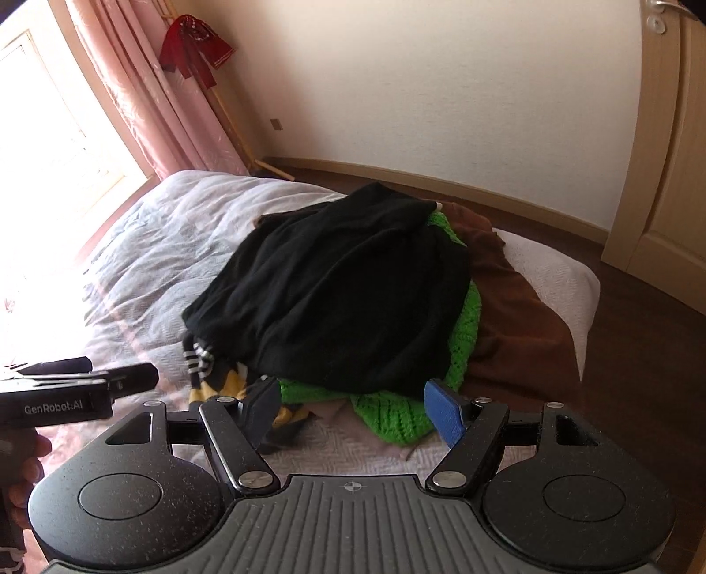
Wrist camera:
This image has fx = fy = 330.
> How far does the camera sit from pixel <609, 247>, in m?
0.955 m.
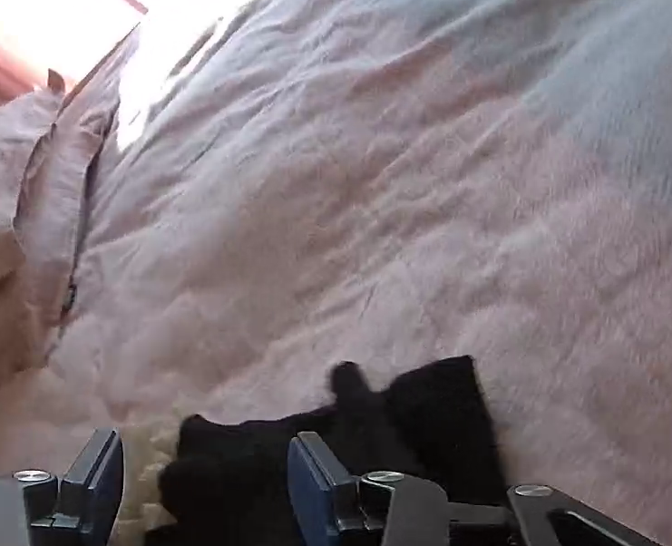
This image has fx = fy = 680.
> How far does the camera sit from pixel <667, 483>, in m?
0.183 m.
